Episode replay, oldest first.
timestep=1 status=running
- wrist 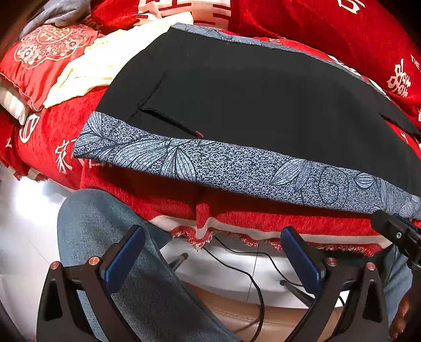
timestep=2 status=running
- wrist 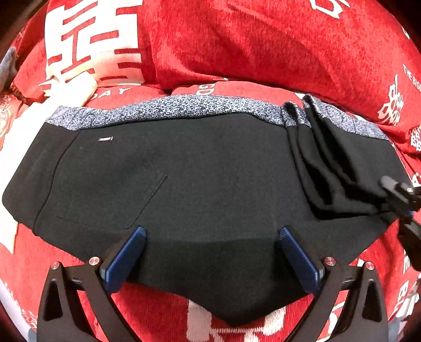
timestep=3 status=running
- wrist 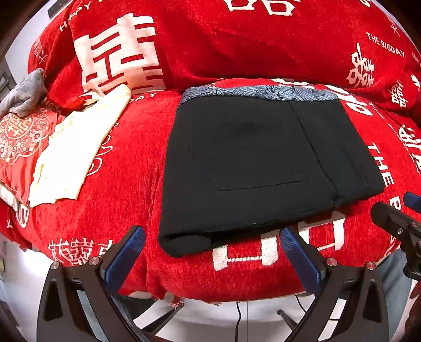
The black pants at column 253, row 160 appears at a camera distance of 0.162 metres.
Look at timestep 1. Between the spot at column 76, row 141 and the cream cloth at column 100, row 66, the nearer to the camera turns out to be the spot at column 76, row 141.
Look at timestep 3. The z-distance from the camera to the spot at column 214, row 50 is 0.351 metres.
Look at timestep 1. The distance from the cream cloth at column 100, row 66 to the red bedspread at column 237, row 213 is 0.390 metres.
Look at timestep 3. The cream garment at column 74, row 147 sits 0.303 metres from the camera.
